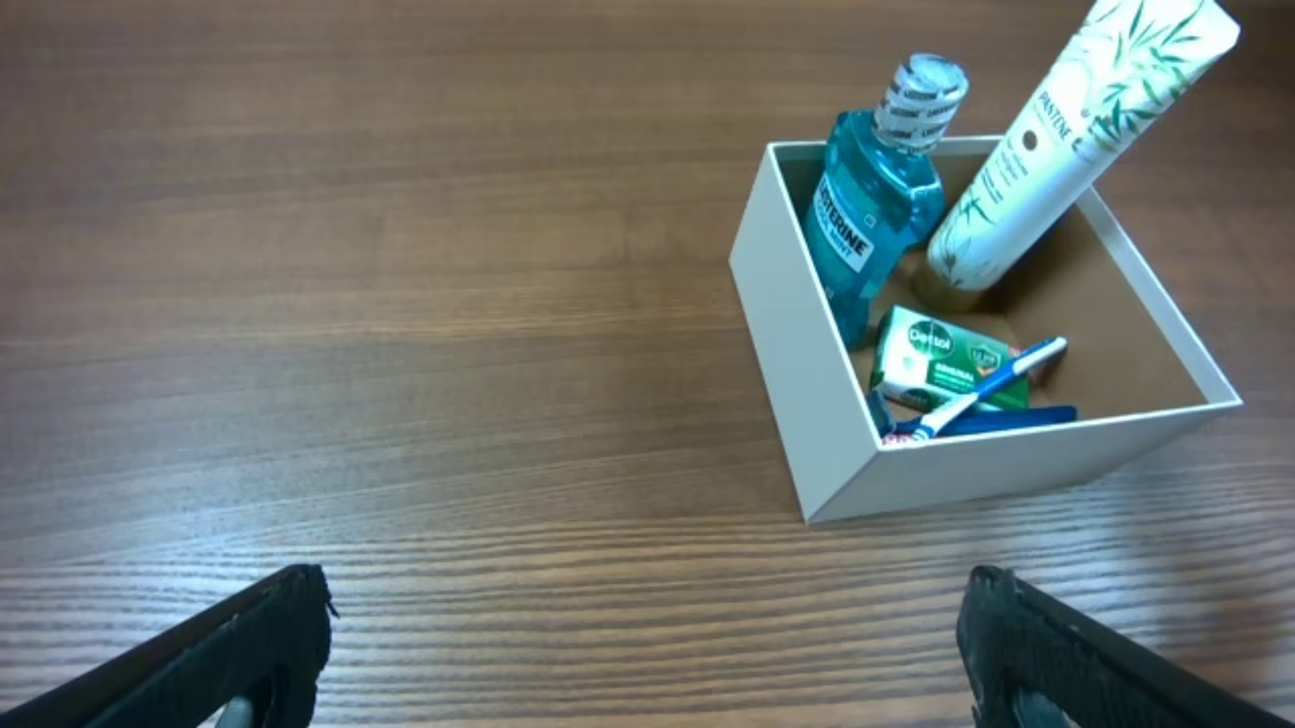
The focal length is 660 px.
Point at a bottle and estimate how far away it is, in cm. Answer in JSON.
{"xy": [875, 211], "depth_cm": 32.4}
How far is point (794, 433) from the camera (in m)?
0.358
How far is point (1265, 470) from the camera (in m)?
0.406
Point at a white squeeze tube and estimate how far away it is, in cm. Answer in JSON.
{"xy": [1144, 47], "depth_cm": 29.0}
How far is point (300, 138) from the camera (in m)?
0.466
